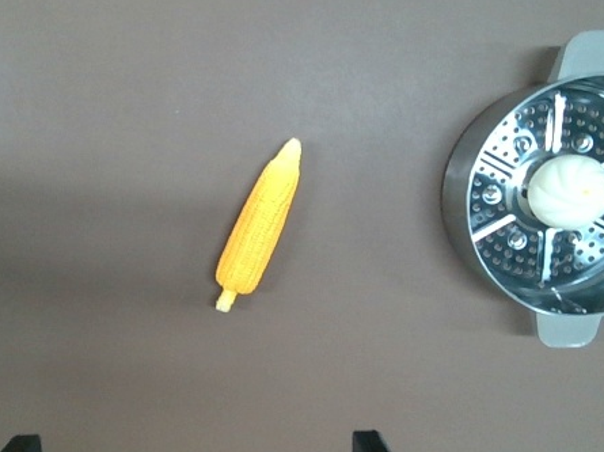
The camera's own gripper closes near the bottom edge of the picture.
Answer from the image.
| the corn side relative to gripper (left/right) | Right. |
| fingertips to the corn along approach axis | 41.2 cm. |
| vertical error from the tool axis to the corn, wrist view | 3.7 cm up. |
